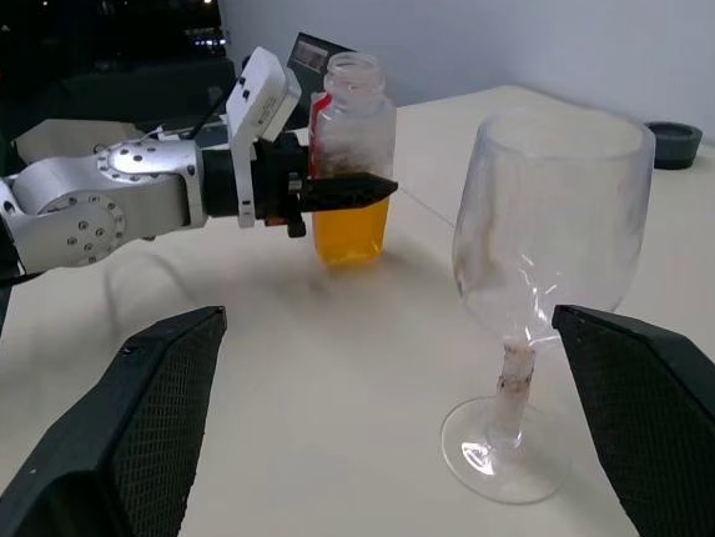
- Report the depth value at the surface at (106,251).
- 0.309 m.
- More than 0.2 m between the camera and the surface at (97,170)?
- yes
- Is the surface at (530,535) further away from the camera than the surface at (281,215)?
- no
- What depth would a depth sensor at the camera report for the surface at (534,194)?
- About 0.162 m from the camera.
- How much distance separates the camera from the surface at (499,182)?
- Its depth is about 0.167 m.
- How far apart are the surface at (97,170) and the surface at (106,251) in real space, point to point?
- Around 0.051 m, point to point.
